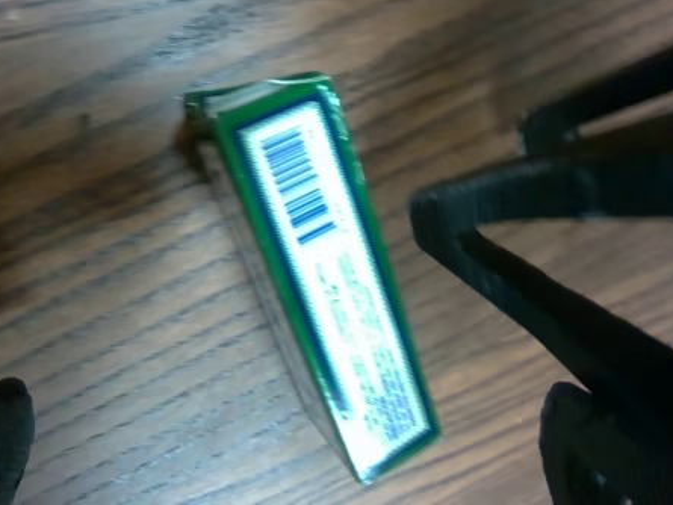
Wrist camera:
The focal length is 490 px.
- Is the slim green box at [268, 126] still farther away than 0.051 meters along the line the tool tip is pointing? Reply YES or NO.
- NO.
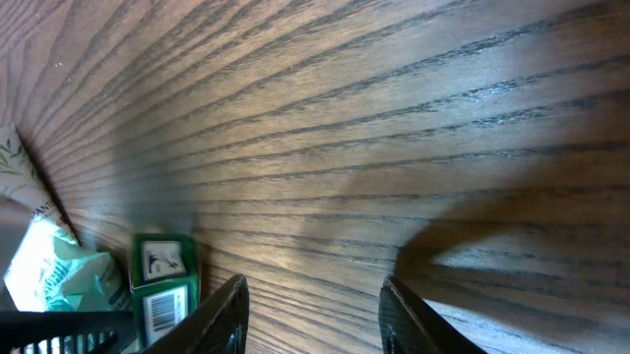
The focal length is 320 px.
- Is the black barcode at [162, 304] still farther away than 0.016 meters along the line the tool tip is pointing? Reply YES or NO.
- YES.
